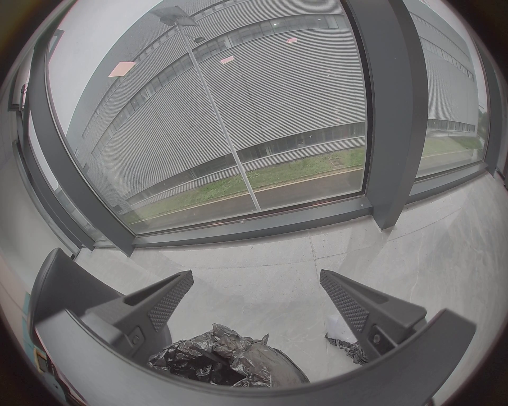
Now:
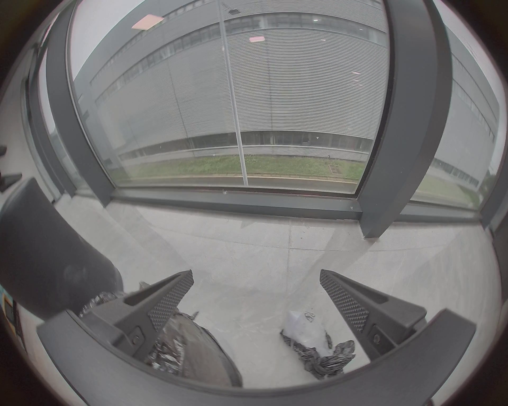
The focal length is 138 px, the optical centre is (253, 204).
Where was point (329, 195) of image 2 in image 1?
[338, 198]
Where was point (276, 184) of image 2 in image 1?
[287, 202]
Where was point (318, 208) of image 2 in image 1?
[331, 214]
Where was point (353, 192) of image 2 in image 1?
[360, 189]
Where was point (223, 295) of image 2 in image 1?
[265, 316]
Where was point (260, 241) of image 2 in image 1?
[287, 259]
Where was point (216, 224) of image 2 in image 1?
[242, 253]
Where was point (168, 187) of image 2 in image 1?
[186, 227]
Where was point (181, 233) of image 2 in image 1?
[211, 268]
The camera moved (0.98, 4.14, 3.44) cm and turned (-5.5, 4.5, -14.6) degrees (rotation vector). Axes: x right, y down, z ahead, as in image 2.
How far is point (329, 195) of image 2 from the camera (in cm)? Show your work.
In image 1: (338, 198)
Lens distortion: too large to triangulate
Depth ≈ 44.6 cm
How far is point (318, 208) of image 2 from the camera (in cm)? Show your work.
In image 1: (331, 214)
Lens distortion: too large to triangulate
Depth ≈ 41.5 cm
